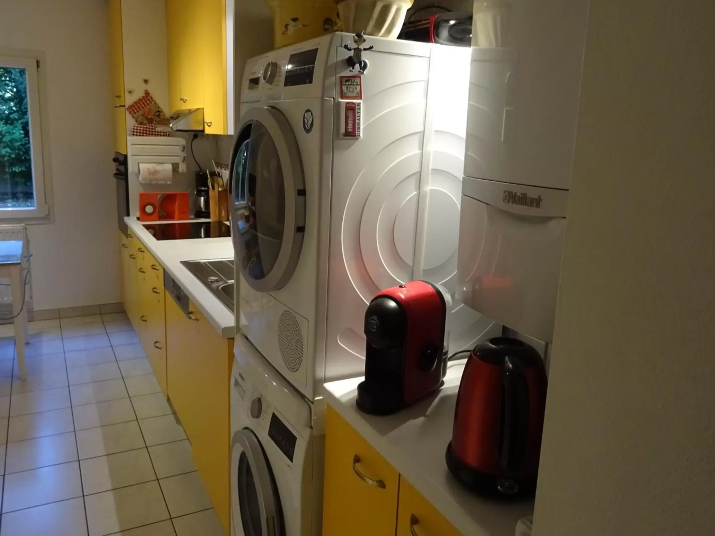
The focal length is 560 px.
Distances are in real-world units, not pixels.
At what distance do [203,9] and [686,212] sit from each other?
2.85 metres

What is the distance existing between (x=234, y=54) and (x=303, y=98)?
0.51 m

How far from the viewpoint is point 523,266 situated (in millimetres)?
919

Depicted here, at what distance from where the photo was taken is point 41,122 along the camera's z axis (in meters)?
3.98

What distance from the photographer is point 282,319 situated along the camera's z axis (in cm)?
143

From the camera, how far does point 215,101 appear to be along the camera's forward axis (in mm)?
2729

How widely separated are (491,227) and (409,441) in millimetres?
445

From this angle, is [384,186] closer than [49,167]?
Yes

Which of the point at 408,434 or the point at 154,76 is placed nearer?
the point at 408,434

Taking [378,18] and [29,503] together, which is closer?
[378,18]

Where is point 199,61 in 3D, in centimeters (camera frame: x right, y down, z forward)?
(-84, -110, 294)

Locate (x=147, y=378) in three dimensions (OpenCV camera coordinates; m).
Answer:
(-1.23, 0.65, 3.31)

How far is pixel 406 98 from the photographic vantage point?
1.26 meters

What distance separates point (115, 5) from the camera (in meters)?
3.62

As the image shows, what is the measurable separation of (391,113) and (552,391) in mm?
813

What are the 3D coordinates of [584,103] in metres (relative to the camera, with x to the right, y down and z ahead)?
(0.21, -0.15, 0.53)

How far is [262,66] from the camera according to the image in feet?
4.74

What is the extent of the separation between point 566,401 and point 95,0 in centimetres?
443

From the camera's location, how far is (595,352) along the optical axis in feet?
1.76

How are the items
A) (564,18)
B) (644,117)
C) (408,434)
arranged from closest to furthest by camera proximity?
1. (644,117)
2. (564,18)
3. (408,434)

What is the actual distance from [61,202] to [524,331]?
4.05 m

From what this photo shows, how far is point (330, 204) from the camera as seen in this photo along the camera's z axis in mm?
1233

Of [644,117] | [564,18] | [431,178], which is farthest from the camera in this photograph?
[431,178]
